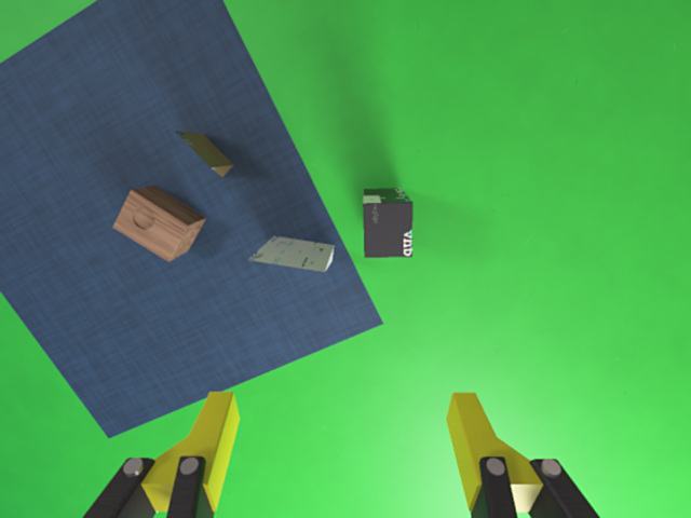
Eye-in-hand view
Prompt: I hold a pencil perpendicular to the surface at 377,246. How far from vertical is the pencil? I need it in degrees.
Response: 0

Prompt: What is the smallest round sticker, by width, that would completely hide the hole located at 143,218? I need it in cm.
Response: 2.3

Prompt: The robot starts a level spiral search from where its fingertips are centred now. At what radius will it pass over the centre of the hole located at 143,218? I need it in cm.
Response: 21.7

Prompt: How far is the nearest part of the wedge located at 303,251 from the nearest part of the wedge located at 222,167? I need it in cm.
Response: 8.3

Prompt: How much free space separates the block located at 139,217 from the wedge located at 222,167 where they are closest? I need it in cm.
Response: 5.0

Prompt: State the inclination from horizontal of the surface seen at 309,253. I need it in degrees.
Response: 90

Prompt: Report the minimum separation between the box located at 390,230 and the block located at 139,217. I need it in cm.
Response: 17.7

